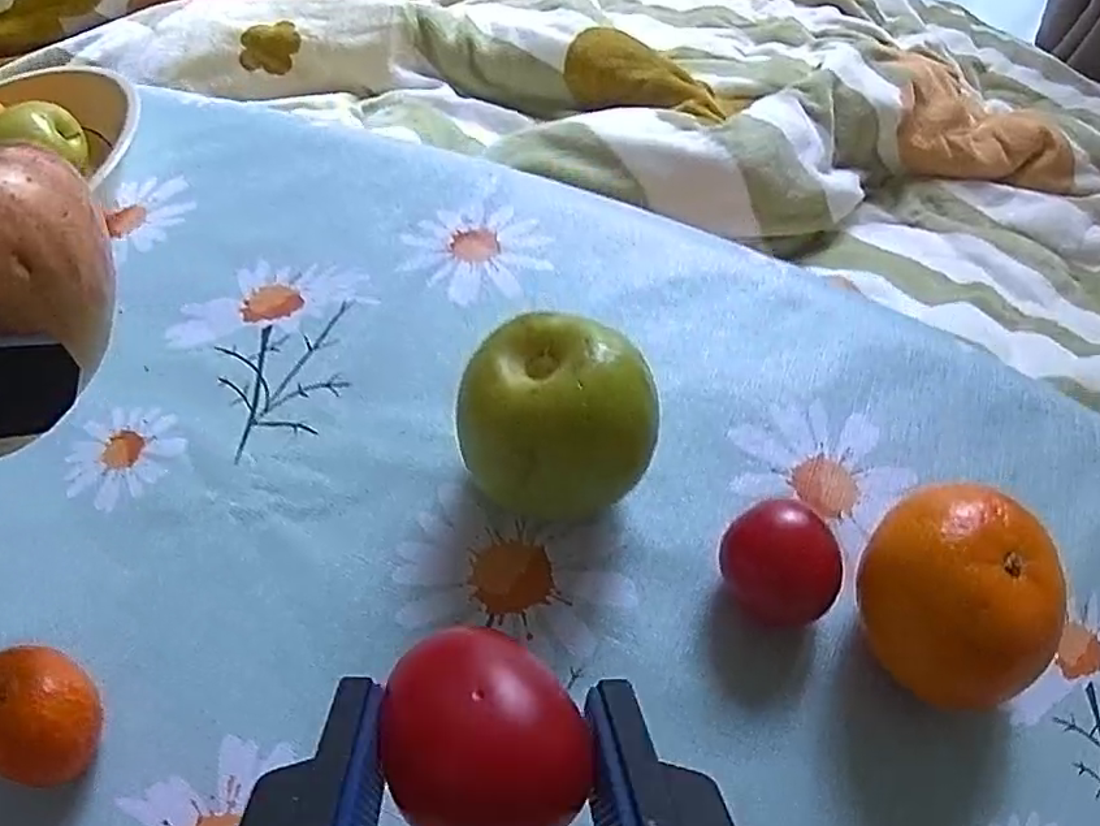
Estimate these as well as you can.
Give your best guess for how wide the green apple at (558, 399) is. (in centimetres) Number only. 5
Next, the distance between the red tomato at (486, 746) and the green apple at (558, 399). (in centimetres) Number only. 10
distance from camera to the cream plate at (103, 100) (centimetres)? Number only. 31
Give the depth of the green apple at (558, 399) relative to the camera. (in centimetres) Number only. 18
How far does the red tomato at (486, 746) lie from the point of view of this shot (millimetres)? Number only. 103
